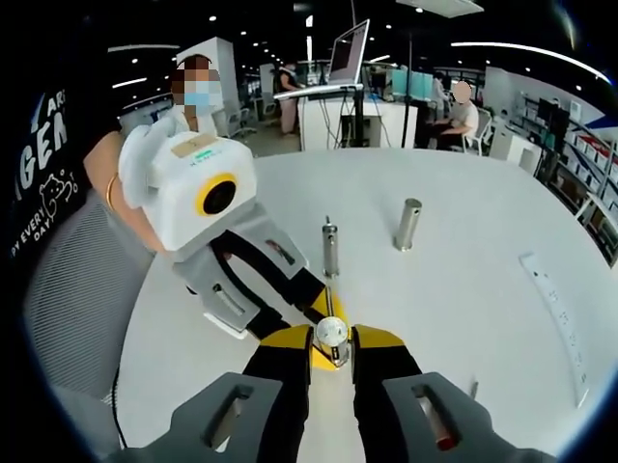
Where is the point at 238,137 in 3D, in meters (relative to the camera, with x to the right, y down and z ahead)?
(-1.704, -2.020, 3.615)

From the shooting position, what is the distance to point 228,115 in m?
3.23

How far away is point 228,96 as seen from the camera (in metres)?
3.12

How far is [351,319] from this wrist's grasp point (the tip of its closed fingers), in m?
0.06

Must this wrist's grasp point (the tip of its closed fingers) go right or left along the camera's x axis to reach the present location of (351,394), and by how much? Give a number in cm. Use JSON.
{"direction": "right", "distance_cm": 2.0}

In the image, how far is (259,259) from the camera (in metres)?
0.14

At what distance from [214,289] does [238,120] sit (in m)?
4.51

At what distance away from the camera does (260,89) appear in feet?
12.04

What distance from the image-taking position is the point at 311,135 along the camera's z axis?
175.7 centimetres

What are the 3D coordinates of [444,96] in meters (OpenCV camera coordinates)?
(2.222, -2.524, 2.579)

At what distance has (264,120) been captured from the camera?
398.1 cm

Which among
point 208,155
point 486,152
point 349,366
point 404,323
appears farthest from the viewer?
point 486,152

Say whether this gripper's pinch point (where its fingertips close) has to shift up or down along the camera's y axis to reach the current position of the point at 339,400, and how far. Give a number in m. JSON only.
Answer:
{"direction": "down", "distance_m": 0.069}

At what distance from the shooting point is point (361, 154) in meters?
0.48

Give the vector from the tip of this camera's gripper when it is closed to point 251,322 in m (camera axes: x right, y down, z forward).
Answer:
(-0.048, -0.007, -0.010)

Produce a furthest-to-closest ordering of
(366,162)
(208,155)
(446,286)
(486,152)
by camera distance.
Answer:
(486,152) → (366,162) → (446,286) → (208,155)

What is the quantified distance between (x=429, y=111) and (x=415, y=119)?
0.66 m

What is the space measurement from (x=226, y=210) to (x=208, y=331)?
13.8 cm

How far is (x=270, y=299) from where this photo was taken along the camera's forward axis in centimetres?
19.9

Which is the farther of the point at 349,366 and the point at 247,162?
the point at 349,366

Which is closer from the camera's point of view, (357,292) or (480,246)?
(357,292)

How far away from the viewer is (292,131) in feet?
10.55

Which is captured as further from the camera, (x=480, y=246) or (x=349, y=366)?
(x=480, y=246)

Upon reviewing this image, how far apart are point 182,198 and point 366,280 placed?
187 millimetres

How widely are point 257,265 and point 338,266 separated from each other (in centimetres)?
9.2

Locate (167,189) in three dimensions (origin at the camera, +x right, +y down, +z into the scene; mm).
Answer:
(-71, -21, 72)

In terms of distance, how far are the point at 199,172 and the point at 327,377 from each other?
0.17 meters
